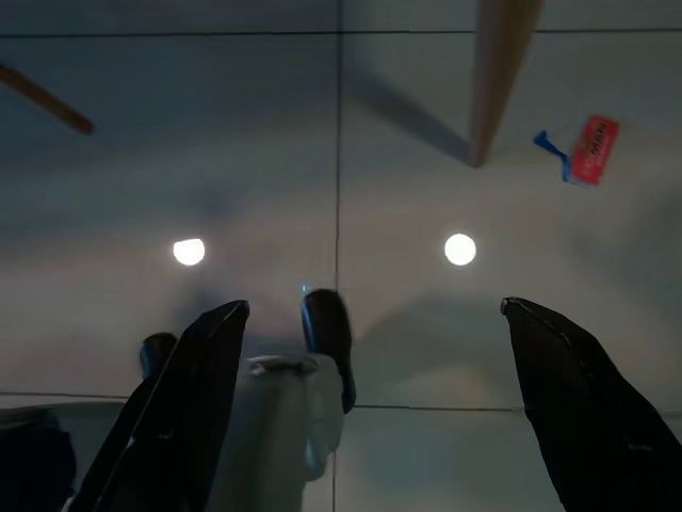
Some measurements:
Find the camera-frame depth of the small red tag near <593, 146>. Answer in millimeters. 635 millimeters
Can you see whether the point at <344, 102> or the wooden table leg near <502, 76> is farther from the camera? the point at <344, 102>
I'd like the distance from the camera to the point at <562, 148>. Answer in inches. 25.1 inches
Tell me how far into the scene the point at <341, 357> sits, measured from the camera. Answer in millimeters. 645 millimeters
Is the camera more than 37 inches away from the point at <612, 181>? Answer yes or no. no
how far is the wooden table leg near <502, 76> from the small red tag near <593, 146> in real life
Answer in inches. 13.8 inches
